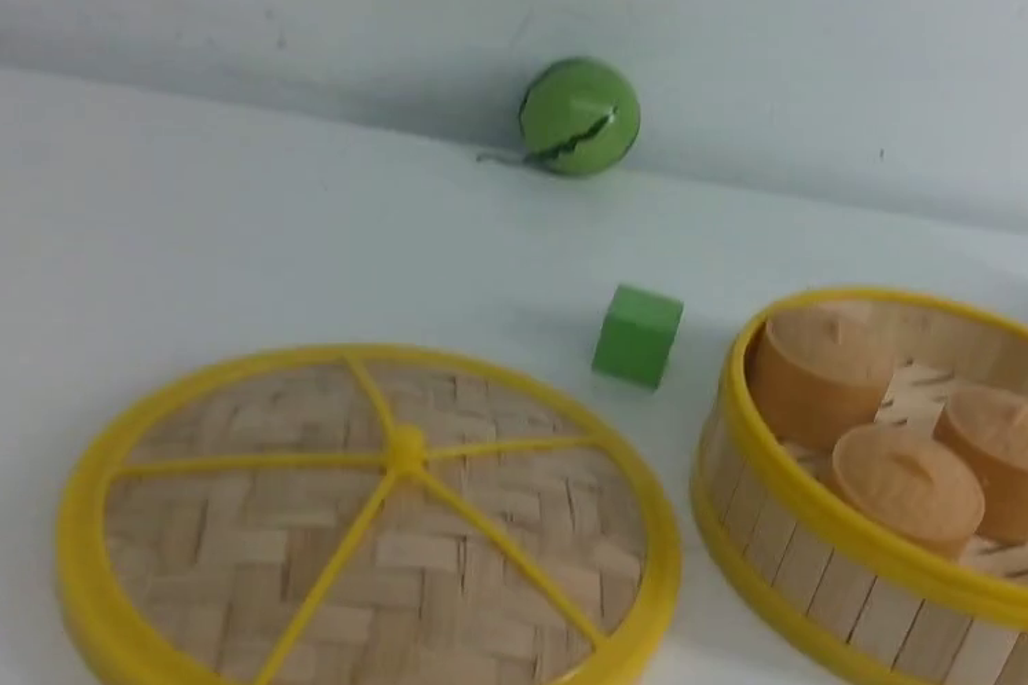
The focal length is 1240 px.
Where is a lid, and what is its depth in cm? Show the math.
Pixel: (373, 561)
Edge pixels: (60, 557), (677, 551)
Apparent size = sqrt((677 - 60)^2 + (557 - 551)^2) = 617 px
Real size: about 20.9 cm
Distance from the camera = focal length * real size / apparent size = 1240 * 20.9 / 617 = 42.0 cm
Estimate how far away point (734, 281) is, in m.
0.706
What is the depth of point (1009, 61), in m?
0.800
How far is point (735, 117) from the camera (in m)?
0.794
